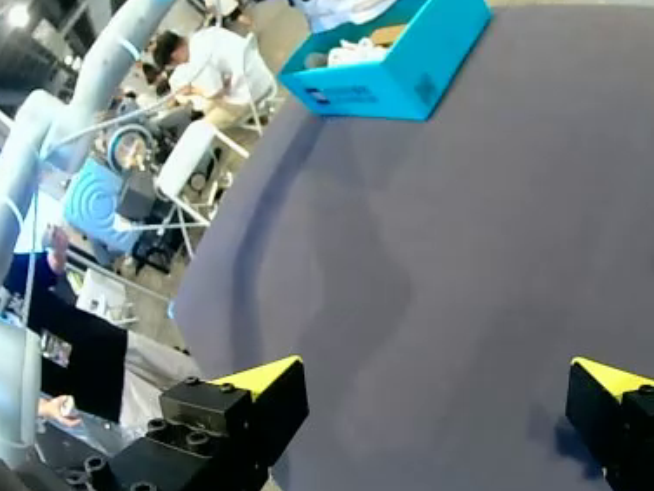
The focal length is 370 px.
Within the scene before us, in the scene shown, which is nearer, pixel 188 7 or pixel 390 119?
pixel 390 119

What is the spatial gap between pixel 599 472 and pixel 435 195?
1.343 feet

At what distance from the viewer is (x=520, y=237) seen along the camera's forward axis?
1.249 feet

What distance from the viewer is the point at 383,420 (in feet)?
1.372

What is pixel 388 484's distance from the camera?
378 mm

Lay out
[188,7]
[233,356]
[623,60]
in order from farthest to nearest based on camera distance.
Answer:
[188,7], [233,356], [623,60]

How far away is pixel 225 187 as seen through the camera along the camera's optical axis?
9.603 feet

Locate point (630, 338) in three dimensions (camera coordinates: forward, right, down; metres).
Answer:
(0.253, 0.282, 0.097)

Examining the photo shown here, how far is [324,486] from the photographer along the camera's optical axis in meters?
0.440

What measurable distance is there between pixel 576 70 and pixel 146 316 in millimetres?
4265

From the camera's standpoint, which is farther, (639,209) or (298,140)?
(298,140)

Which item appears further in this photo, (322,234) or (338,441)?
(322,234)

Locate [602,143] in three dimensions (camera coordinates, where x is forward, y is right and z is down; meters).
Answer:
(0.340, 0.329, -0.128)

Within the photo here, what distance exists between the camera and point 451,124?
1.742 ft

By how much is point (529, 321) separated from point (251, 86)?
2.266 meters

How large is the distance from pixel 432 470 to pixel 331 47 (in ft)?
2.882

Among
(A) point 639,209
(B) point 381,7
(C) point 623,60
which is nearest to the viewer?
(A) point 639,209

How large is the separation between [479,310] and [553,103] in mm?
312

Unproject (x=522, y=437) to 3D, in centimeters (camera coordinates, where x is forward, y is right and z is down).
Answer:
(29.5, 18.2, 20.1)

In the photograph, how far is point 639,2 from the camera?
3.606ft

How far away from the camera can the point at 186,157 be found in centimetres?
184.2

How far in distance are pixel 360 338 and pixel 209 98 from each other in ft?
7.223

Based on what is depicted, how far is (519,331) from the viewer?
0.343 metres
